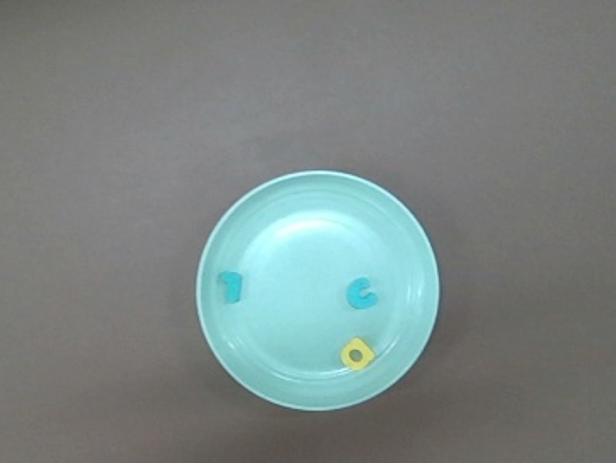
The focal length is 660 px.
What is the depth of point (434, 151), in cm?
53.8
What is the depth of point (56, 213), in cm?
56.6
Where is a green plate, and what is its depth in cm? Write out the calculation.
Position in the image: (319, 289)
Opposite edges: (196, 290), (437, 290)
Size in the image = 437 - 196 = 241 px
True size ~ 19.7 cm
Depth = focal length * true size / size in the image = 660 * 19.7 / 241 = 54.0 cm
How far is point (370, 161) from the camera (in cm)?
54.3
